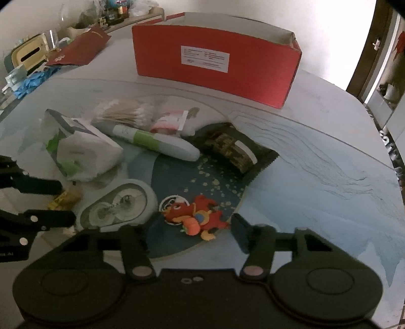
Q1. How much farther than the dark packet seen at x=231, y=146 is the red folder seen at x=80, y=48 from the camera? A rough figure will do.
A1. 22 cm

Q2. How much farther than the pink sachet seen at x=169, y=121 is the surface at x=324, y=120 from the camera? A rough figure will do.
A2. 7 cm

Q3. How much farther than the surface at x=250, y=237 is the surface at x=312, y=208 from the camera? A rough figure will do.
A3. 8 cm

Q4. How much farther than the orange plush toy seen at x=196, y=219 is the surface at x=234, y=201 from the camera? A rough figure will do.
A4. 3 cm

Q5. In this picture, how far from the camera is the surface at x=203, y=229? A rough figure will do.
A5. 15 cm

Q6. What's the as-the-crow-flies distance from the orange plush toy seen at x=196, y=219 to the dark packet seen at x=231, y=146? A rough figure will do.
A6. 8 cm

